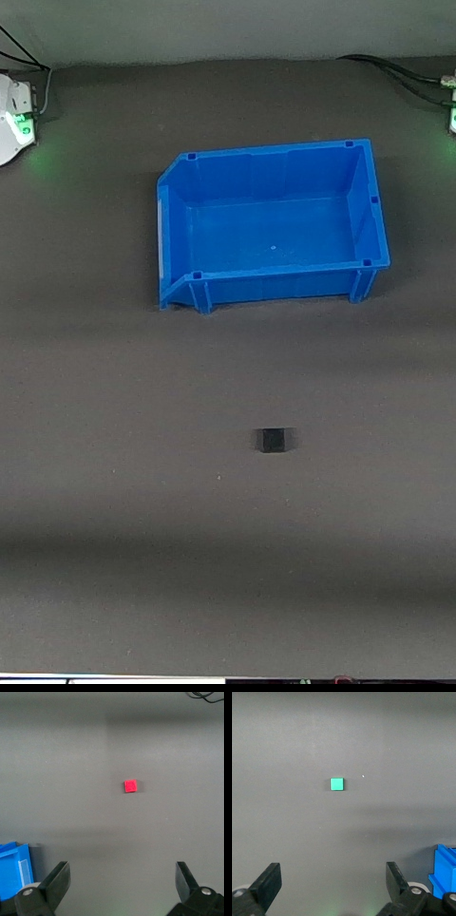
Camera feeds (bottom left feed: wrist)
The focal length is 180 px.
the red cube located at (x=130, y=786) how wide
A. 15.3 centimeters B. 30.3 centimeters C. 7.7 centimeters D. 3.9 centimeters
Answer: D. 3.9 centimeters
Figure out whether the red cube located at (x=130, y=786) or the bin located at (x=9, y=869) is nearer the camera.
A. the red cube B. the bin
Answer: A. the red cube
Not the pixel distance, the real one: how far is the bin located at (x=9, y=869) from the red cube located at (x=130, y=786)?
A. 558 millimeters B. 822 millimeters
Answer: A. 558 millimeters
